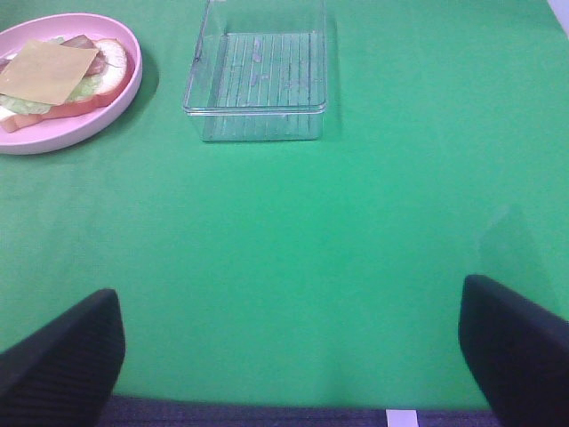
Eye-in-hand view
> Determine the left-right offset of the bread slice from the fingertips. A rough figure will do.
Close to 17 centimeters left.
> What direction, left or right, puts the gripper in line with the plate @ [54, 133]?
Looks like left.
